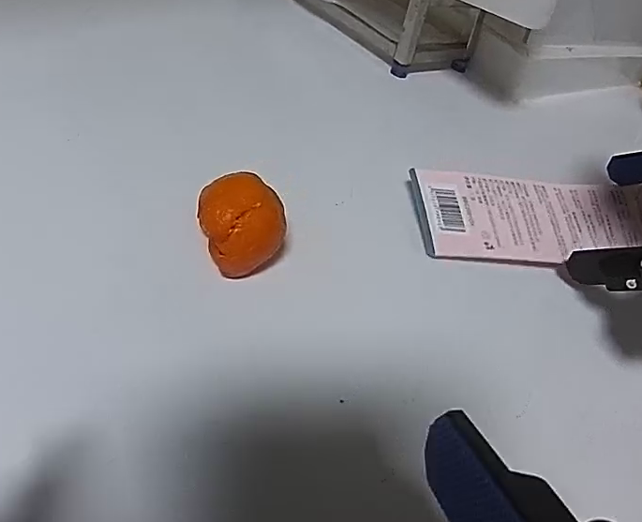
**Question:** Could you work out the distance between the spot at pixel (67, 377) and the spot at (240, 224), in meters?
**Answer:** Somewhere around 0.081 m.

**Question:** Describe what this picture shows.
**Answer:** A lumpy orange ball sits on a white surface near a pale pink printed box held by dark gripper jaws, with another dark gripper finger at the bottom and a light-coloured frame and a whitish container at the top.

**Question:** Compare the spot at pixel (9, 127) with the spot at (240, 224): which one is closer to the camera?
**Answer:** The spot at (240, 224), I think.

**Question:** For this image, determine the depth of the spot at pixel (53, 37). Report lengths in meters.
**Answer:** Roughly 0.334 m.

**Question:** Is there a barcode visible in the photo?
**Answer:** Yes, there is a barcode visible.

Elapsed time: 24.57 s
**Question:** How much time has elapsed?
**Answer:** 24.57 seconds

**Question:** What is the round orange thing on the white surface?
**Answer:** It looks like a lump of orange modelling clay or putty.

